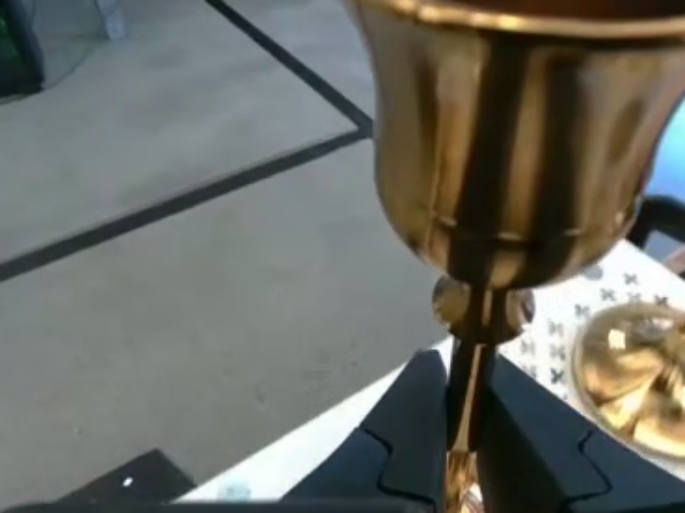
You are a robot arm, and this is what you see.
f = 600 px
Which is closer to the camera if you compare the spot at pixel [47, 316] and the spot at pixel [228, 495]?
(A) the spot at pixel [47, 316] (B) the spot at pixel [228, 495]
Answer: B
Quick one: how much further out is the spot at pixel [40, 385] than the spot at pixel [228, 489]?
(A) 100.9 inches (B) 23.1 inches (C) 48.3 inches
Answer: C
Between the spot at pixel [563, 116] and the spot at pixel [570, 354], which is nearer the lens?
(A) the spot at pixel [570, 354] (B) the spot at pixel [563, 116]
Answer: B
